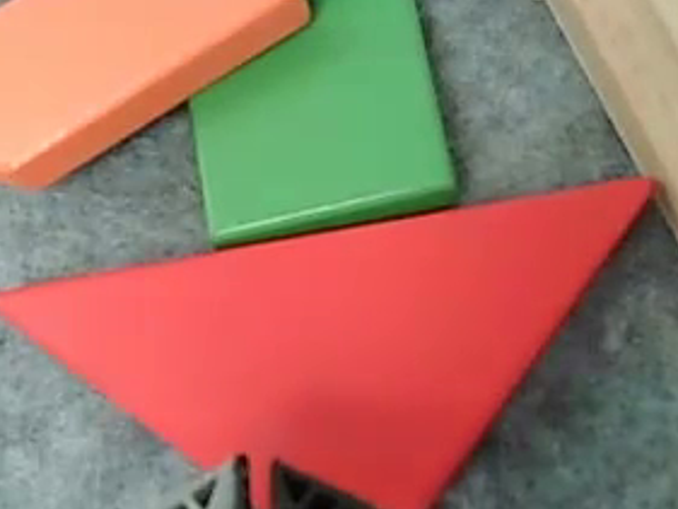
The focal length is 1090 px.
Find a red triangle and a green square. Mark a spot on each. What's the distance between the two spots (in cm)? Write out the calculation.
Red triangle: pixel (358, 353), depth ~ 15.0 cm
Green square: pixel (319, 136), depth ~ 16.0 cm
Gap across the image ~ 3.2 cm
Depth gap = 16.0 - 15.0 = 1.0 cm
Straight-line distance = sqrt(gap across the image**2 + depth gap**2) = sqrt(3.2**2 + 1.0**2) = 3.4 cm
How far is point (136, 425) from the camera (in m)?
0.160
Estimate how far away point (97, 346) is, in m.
0.155
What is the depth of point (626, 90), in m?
0.156
